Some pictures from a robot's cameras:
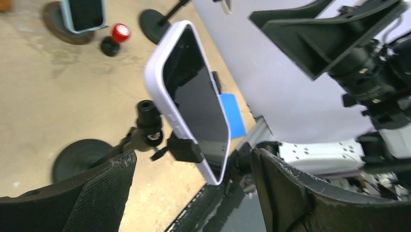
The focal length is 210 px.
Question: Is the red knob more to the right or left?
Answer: left

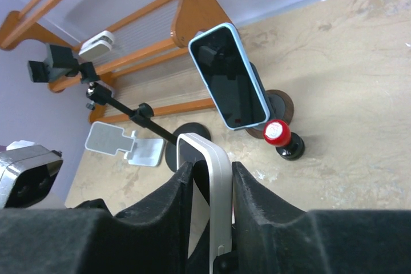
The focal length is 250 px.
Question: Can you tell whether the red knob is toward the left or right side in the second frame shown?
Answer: right

